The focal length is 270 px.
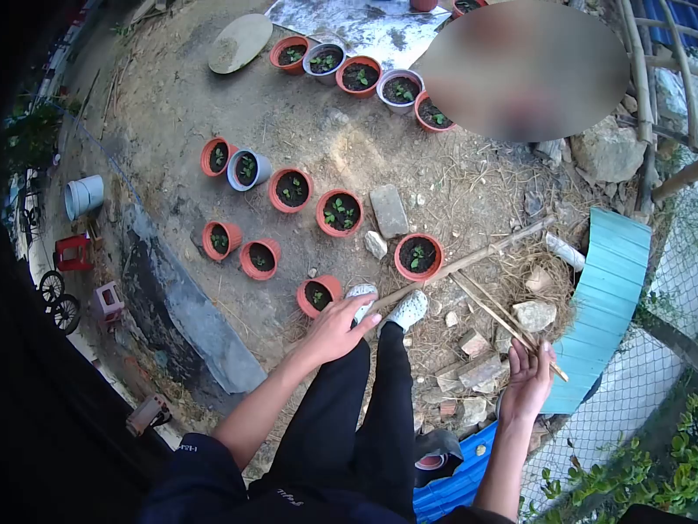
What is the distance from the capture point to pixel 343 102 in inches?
38.76

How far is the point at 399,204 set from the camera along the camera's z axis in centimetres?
100.9

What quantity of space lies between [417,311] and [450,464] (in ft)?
2.851

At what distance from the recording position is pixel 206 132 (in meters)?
1.143

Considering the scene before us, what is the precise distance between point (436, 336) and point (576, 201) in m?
0.893

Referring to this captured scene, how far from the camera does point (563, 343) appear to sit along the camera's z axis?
2.999ft

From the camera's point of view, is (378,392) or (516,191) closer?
(378,392)

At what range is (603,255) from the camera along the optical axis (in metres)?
0.760

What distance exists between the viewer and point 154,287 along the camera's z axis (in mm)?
1369

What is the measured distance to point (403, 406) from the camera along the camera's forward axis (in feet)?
1.965

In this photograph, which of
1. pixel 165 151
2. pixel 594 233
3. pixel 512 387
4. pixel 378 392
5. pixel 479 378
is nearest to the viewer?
pixel 512 387

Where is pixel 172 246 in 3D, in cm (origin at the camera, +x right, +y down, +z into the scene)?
(-103.1, -9.5, 131.0)

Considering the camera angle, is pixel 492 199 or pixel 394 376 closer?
pixel 394 376

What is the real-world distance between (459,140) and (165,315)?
6.373 feet

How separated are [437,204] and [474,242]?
0.212 metres

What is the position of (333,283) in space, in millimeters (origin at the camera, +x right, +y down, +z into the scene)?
(-64, 89, 1097)

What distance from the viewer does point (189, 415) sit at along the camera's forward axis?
1.577m

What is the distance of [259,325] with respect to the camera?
1318mm

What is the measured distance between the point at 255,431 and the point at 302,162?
39.56 inches

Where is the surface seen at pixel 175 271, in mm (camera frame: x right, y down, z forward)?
(-1014, 46, 1327)

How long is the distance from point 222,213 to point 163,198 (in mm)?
482

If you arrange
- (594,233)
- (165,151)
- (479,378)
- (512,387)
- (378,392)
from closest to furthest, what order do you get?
1. (512,387)
2. (378,392)
3. (594,233)
4. (479,378)
5. (165,151)
